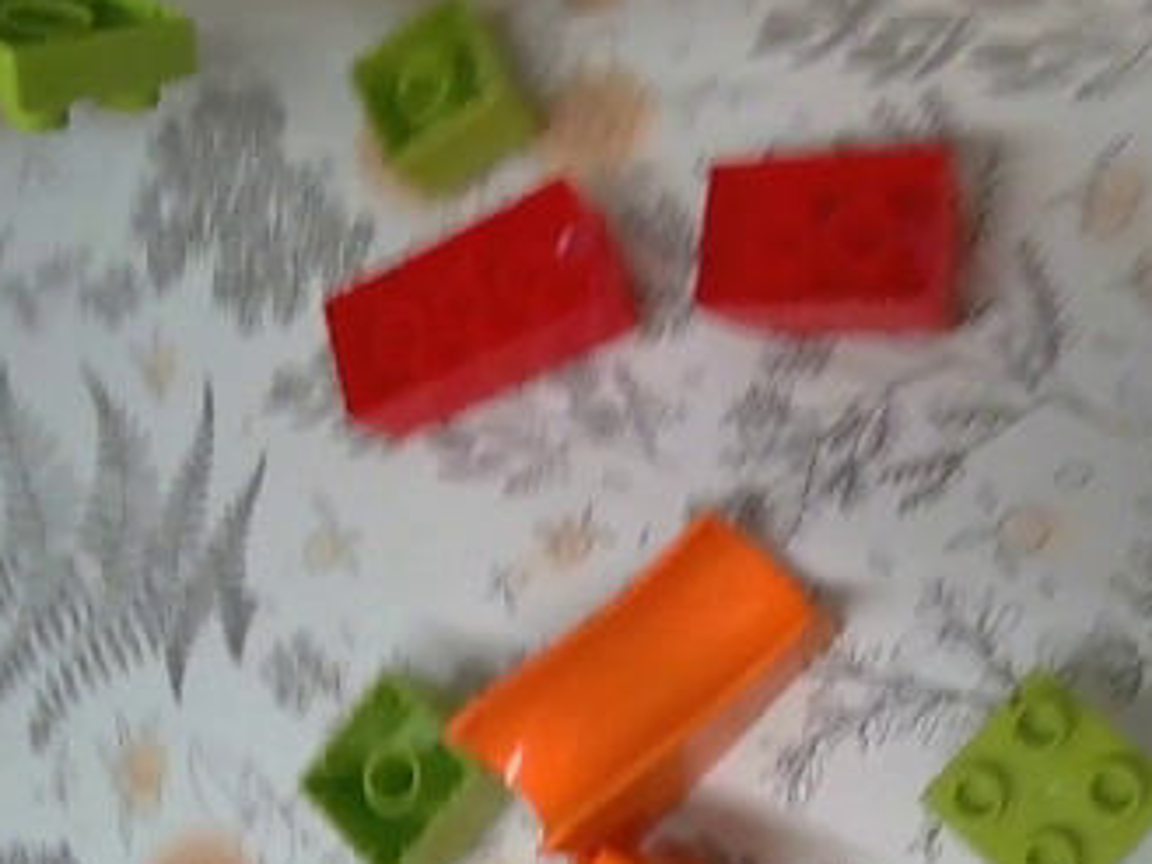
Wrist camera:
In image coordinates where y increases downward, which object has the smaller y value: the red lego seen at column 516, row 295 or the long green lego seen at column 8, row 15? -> The long green lego.
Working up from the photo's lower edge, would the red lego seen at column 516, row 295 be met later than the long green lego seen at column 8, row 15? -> No.
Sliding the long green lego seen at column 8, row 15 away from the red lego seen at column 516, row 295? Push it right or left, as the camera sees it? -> Left.
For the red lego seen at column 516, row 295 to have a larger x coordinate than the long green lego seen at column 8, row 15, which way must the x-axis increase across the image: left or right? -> Right.
